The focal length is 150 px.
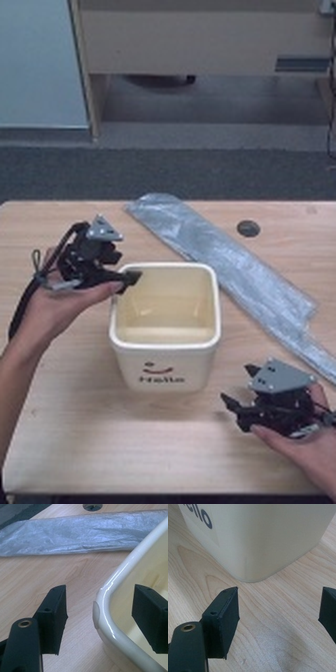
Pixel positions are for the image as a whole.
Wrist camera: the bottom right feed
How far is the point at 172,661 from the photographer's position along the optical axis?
5.0 centimetres

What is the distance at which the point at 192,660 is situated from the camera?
0.05 meters

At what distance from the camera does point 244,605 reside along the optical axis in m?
0.14

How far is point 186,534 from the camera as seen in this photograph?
195 mm

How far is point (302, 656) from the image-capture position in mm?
118

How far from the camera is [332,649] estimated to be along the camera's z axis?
0.398 ft

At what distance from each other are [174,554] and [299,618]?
149mm

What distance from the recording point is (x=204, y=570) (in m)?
0.16

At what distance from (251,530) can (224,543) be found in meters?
0.03

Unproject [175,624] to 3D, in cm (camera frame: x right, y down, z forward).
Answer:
(-6.2, 3.0, 13.1)

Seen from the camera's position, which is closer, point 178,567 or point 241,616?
point 241,616

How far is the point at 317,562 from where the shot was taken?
0.18 metres

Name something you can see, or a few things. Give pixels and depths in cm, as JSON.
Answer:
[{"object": "bin", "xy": [266, 535], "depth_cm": 11.2}]

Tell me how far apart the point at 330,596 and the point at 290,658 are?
0.205 feet

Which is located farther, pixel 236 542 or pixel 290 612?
pixel 290 612

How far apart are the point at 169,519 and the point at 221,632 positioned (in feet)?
0.67

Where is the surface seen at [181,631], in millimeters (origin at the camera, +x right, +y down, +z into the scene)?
(-28, 18, 64)

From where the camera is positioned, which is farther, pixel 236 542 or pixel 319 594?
pixel 319 594
